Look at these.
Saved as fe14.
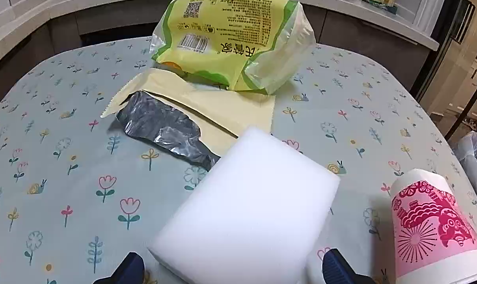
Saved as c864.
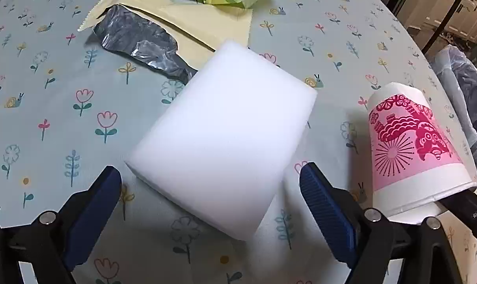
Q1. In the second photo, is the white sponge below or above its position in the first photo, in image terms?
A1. Above

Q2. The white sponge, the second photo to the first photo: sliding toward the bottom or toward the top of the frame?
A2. Toward the bottom

